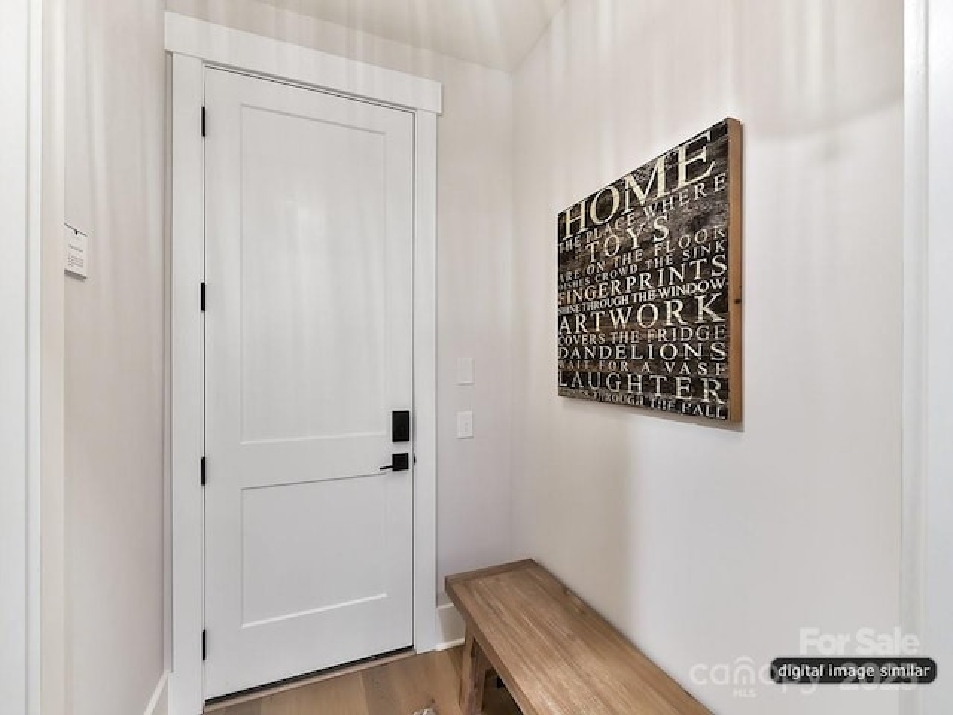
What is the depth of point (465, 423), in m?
2.104
